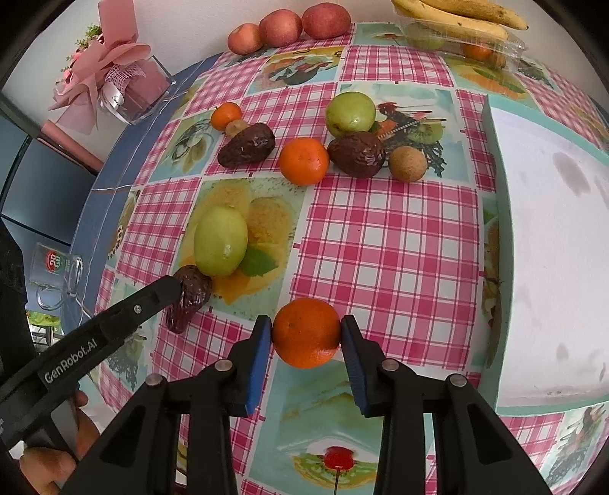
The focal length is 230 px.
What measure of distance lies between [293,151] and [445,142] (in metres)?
0.125

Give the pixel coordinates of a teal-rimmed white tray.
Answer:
(552, 248)

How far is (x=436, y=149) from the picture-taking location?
148 mm

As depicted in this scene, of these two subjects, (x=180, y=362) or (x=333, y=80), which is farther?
(x=333, y=80)

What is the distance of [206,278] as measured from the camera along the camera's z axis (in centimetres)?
16.8

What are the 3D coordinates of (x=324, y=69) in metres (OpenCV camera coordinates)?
(0.025, -0.228, 0.208)

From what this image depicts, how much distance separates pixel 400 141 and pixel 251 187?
0.432ft

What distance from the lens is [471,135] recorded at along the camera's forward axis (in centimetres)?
14.0

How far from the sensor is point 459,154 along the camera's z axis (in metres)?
0.140

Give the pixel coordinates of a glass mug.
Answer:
(57,274)

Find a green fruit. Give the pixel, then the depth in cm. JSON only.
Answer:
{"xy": [221, 242], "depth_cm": 14.6}

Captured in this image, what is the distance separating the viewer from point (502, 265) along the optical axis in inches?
3.98

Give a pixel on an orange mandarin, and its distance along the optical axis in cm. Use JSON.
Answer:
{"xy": [306, 331], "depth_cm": 10.9}

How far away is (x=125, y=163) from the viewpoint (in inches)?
12.54

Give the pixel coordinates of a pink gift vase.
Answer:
[129, 90]

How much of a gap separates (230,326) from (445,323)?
5.76 inches

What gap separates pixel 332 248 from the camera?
0.504 feet

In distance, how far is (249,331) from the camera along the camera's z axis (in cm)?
15.5

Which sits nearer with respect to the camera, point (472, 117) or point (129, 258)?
point (472, 117)

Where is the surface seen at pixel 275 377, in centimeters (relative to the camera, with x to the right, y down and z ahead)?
(-1.9, 7.7, 14.1)

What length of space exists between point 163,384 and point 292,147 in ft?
0.509

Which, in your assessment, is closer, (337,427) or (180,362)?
(337,427)
